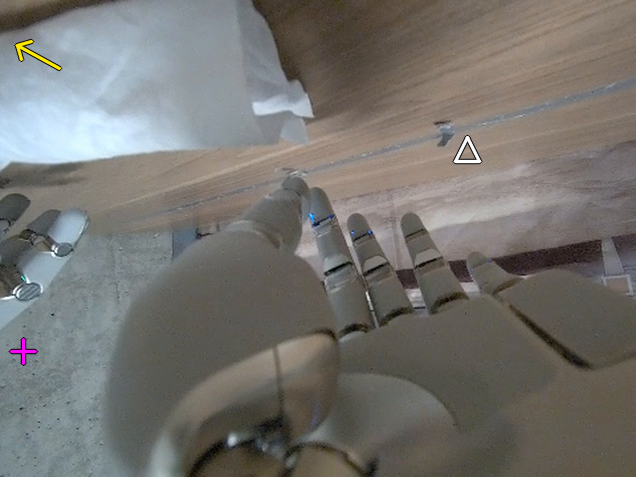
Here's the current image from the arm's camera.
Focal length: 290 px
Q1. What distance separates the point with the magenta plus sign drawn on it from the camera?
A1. ~64.3cm

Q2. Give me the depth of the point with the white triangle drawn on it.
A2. ~31.4cm

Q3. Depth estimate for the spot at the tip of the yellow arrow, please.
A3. ~9.8cm

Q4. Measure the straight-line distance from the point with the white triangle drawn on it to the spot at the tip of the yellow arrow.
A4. ~33.5cm

